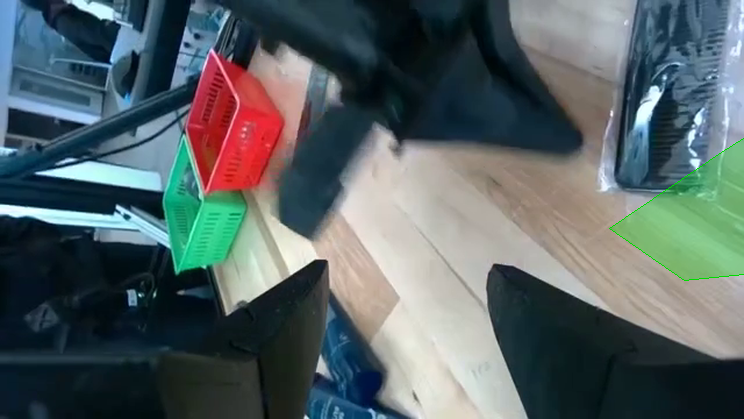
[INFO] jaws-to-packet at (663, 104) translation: right 11 centimetres, then up 4 centimetres, then forward 6 centimetres
